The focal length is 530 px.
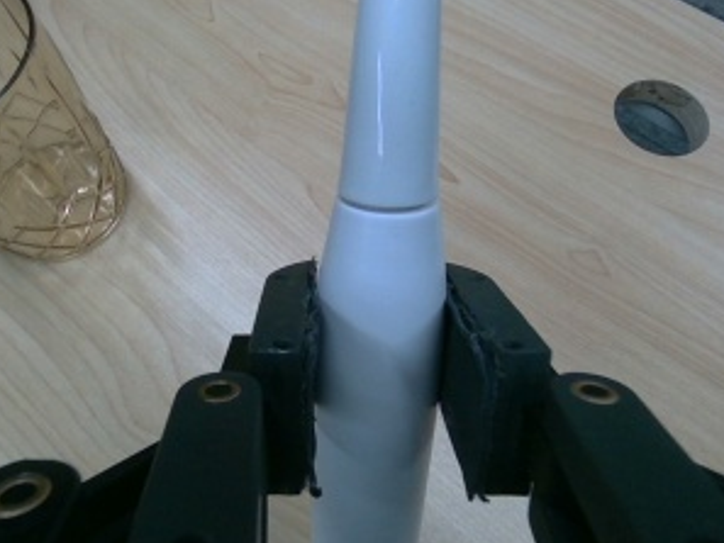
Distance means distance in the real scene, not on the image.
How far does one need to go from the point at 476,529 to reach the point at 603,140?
203 millimetres

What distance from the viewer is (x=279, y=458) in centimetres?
7.7

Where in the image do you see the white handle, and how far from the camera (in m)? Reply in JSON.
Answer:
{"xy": [386, 210], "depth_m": 0.080}

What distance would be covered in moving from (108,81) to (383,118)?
0.265 m

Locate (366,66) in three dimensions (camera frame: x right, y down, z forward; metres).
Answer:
(0.001, -0.029, 0.076)

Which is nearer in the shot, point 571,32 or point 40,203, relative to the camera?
point 40,203

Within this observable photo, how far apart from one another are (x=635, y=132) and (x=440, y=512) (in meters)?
0.219

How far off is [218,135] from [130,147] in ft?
0.150

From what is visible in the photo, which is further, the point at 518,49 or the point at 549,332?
the point at 518,49

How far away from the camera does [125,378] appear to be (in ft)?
0.737

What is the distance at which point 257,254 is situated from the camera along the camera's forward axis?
250 millimetres

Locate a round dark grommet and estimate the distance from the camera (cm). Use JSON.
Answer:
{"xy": [661, 118], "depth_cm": 29.7}

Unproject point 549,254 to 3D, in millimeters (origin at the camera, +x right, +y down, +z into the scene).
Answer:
(89, -8, 259)

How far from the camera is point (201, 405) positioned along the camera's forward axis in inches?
2.61

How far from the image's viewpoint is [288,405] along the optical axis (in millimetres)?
75

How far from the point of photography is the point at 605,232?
26.5 cm

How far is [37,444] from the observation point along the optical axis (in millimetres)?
212

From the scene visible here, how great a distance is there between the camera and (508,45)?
306 millimetres

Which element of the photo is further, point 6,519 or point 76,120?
point 76,120
